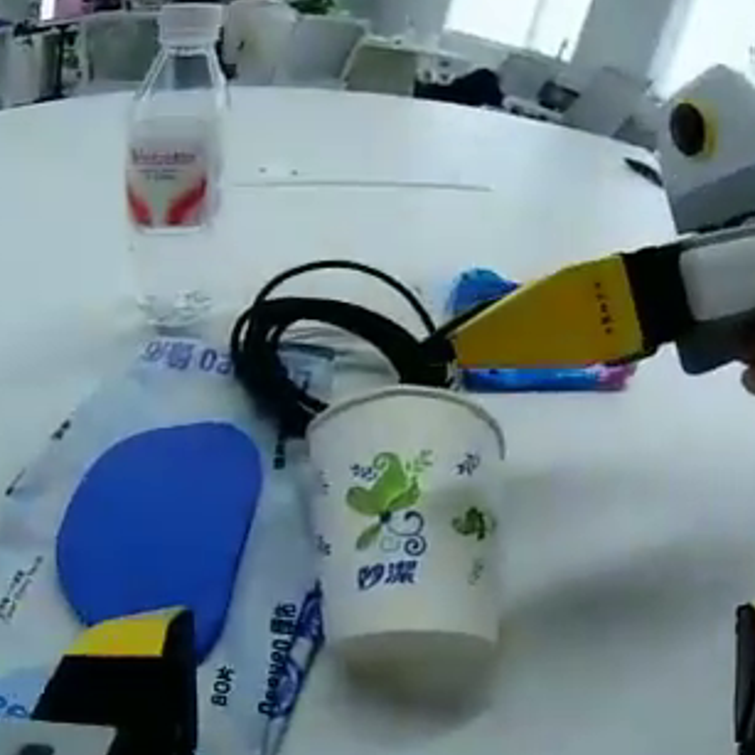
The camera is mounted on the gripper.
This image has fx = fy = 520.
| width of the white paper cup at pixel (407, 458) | 0.055 m |
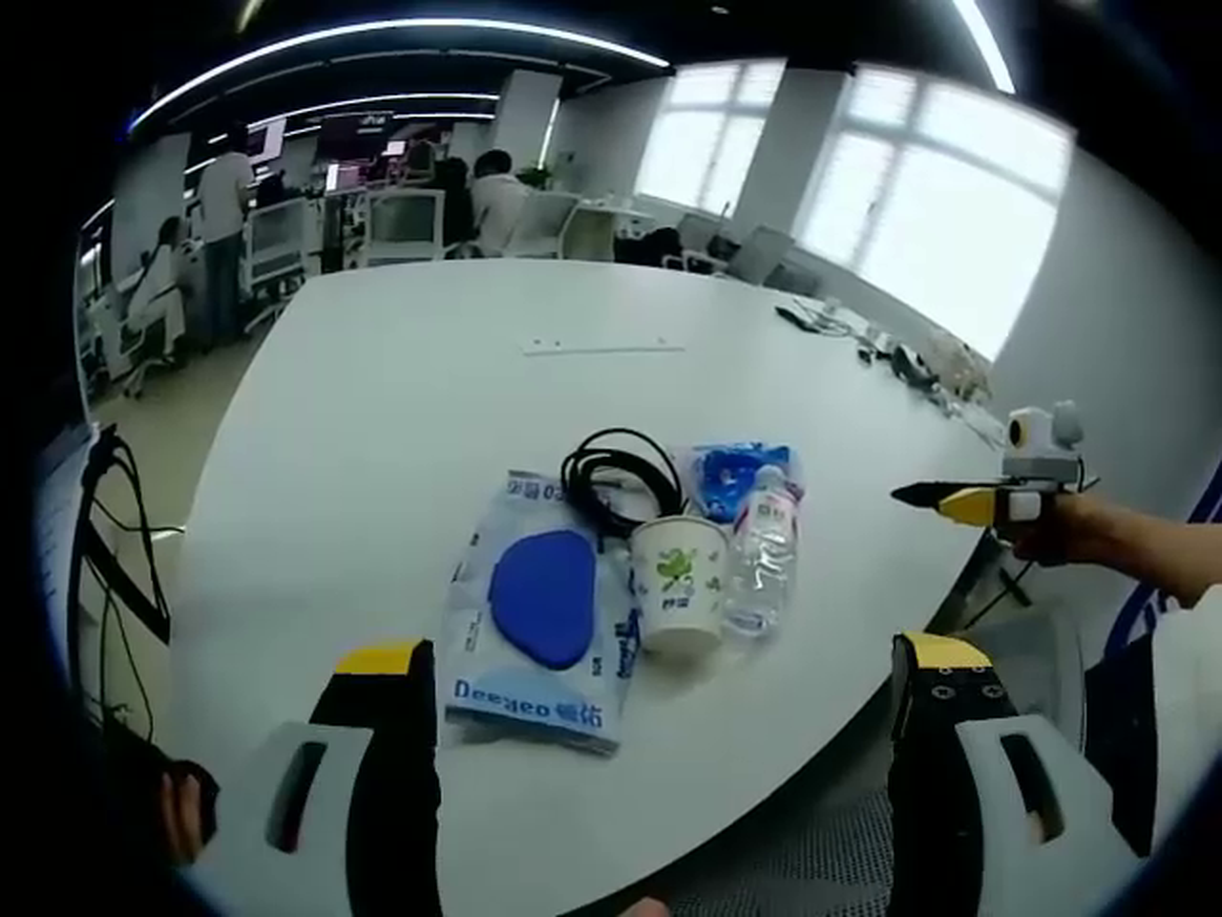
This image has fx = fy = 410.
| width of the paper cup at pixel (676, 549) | 0.058 m |
